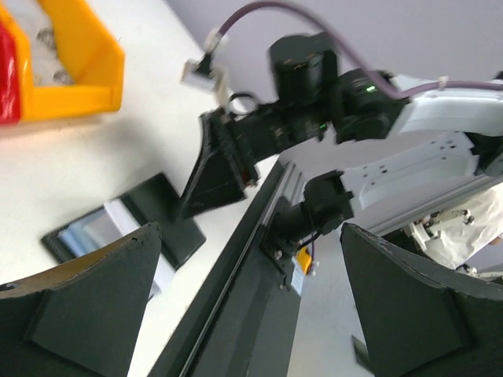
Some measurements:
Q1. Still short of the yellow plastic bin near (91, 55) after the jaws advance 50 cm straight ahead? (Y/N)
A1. N.

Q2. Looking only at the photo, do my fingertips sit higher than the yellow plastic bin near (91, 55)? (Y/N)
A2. N.

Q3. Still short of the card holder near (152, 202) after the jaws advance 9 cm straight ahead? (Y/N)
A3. Y.

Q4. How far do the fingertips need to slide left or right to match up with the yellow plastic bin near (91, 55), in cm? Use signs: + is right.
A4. -18.0

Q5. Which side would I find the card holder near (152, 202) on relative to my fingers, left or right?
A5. left

